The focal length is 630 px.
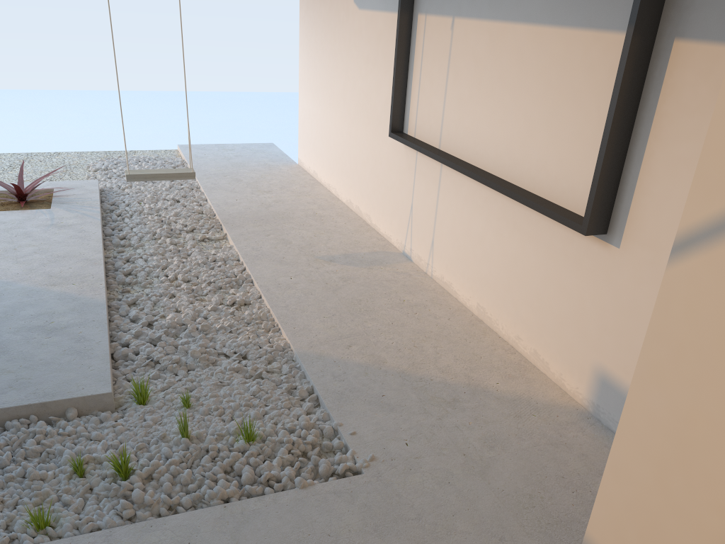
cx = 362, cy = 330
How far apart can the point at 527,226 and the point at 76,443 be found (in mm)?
2164

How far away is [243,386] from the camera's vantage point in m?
2.77

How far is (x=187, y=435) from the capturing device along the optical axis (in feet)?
7.80

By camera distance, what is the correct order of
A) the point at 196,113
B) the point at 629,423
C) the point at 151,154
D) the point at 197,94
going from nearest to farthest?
the point at 629,423
the point at 151,154
the point at 196,113
the point at 197,94

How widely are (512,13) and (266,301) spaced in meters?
1.89

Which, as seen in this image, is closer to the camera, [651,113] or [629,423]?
[629,423]

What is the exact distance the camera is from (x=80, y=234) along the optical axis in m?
4.10

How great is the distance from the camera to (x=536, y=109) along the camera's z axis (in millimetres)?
2765

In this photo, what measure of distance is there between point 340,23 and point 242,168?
1.79 meters

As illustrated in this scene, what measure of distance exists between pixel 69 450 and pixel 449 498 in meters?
1.41

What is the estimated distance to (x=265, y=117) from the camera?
41.8 ft

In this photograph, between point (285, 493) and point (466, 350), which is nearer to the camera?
point (285, 493)

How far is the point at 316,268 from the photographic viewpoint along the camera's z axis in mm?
3970

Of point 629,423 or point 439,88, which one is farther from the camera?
point 439,88

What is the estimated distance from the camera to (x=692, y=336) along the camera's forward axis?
118 cm

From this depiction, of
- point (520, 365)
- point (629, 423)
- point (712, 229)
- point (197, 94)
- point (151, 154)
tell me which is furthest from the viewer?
point (197, 94)

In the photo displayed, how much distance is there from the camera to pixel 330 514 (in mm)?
2086

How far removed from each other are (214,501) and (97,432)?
61cm

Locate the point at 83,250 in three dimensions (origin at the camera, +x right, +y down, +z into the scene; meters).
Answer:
(-1.73, -0.50, 3.86)

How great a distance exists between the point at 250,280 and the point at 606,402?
216cm

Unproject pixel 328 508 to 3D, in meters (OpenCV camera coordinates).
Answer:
(-0.11, 0.60, 2.11)

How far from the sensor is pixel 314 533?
2.01 m

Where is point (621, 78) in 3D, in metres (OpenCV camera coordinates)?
(0.91, -0.88, 2.18)
